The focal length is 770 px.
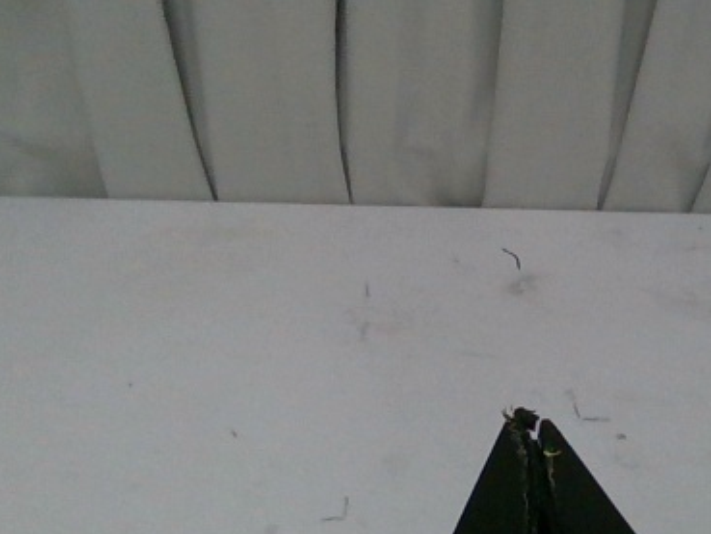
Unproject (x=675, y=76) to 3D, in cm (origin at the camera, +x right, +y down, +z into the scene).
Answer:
(25.6, -15.3, 58.8)

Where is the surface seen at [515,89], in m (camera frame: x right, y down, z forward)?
(0.129, -0.143, 0.605)

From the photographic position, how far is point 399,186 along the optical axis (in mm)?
687

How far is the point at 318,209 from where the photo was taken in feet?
2.299

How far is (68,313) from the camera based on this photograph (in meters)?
0.578

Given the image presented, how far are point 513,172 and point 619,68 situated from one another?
0.125 meters

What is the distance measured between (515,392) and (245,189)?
0.334 metres

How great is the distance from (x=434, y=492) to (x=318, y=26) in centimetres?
36.2

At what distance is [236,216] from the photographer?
0.694 m

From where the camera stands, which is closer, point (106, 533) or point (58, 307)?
point (106, 533)

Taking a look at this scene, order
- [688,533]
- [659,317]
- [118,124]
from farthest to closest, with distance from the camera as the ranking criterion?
[118,124] → [659,317] → [688,533]

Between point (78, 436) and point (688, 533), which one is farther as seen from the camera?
point (78, 436)

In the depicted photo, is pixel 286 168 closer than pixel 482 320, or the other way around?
pixel 482 320

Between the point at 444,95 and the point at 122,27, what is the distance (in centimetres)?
25.4

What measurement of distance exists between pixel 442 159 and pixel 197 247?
0.718 feet

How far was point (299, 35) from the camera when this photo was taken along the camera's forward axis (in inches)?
23.64

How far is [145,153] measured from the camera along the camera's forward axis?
0.686 metres

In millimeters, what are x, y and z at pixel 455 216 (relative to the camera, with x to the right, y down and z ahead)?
(91, -45, 684)

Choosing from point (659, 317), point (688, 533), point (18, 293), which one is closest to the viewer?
point (688, 533)

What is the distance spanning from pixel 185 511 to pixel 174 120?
357 mm

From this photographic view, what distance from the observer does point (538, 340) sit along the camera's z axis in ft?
1.731

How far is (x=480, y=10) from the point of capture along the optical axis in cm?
57.9

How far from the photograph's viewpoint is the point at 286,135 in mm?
662
